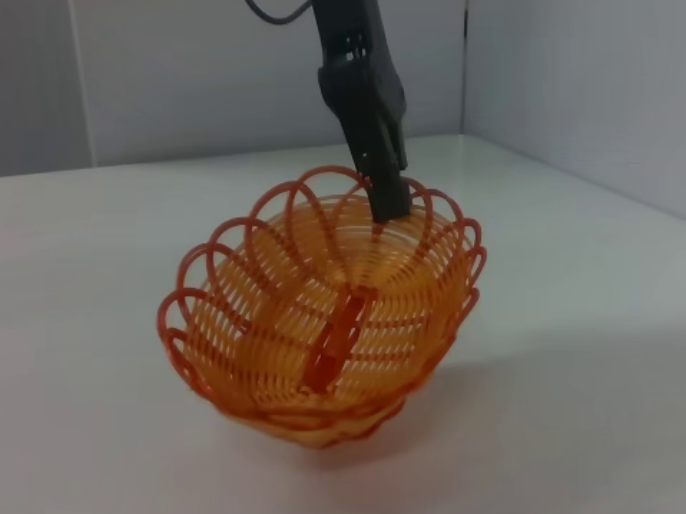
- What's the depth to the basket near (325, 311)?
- 41.2cm.
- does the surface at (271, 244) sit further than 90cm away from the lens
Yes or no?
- No.
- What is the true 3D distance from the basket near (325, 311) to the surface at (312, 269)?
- 2.2cm.
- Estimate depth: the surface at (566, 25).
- 76.9cm.
